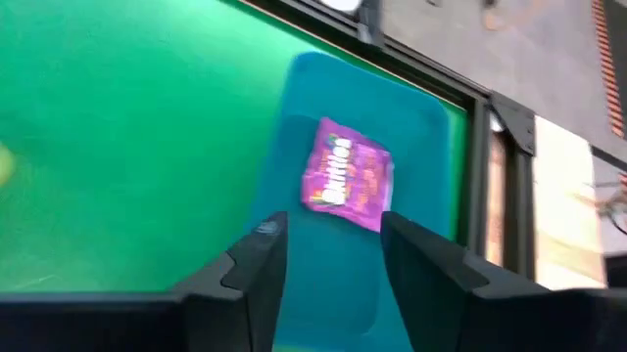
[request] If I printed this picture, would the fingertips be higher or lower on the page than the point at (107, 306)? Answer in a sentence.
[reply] The fingertips are higher in the picture.
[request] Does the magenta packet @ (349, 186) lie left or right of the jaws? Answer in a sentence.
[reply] In the photo, the magenta packet @ (349, 186) is found to the right of the gripper.
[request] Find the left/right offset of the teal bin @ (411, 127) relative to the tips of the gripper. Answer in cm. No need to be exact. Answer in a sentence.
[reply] The arm's lateral step to align the jaws with the teal bin @ (411, 127) is 7cm right.
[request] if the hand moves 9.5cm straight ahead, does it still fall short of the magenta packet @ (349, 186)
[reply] Yes.
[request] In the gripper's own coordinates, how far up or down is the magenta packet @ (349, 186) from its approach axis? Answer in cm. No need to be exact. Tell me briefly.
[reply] The gripper should go 5cm down.
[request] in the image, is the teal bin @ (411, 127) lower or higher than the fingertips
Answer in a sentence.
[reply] In the image, the teal bin @ (411, 127) appears higher than the fingertips.
